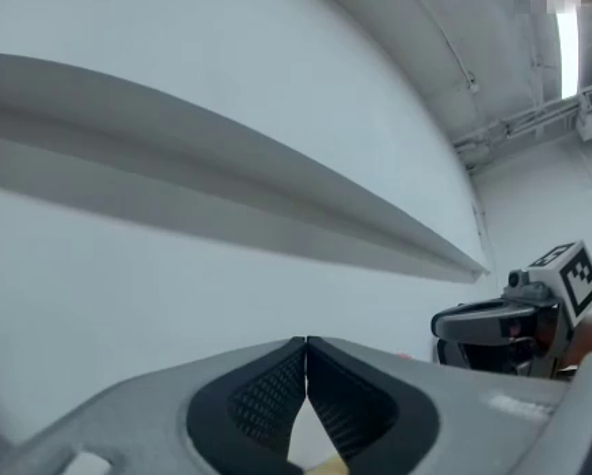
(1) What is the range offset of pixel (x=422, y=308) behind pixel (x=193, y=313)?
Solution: Roughly 543 mm
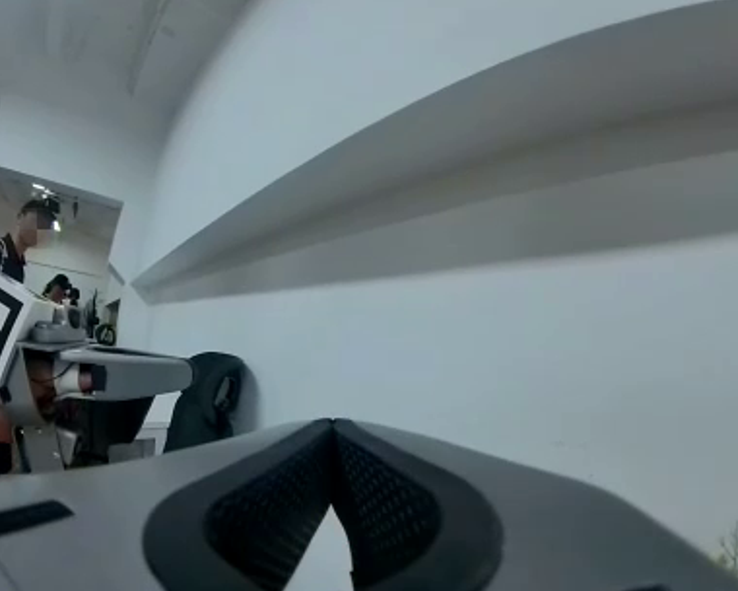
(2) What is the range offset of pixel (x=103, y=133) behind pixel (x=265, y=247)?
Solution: Roughly 874 mm
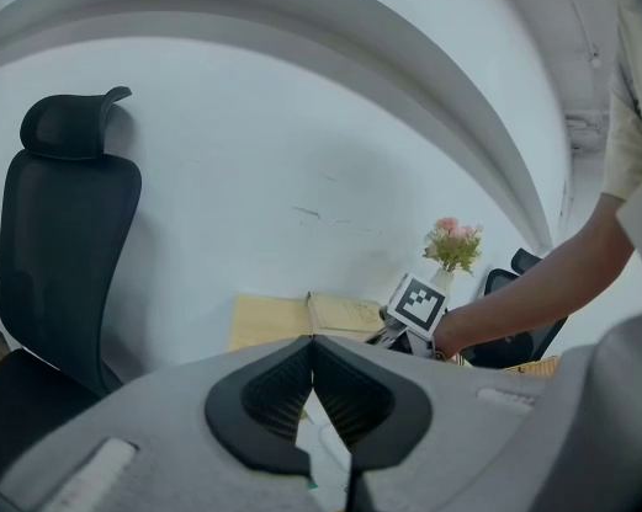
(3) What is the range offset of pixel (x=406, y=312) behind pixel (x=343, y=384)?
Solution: Roughly 148 mm
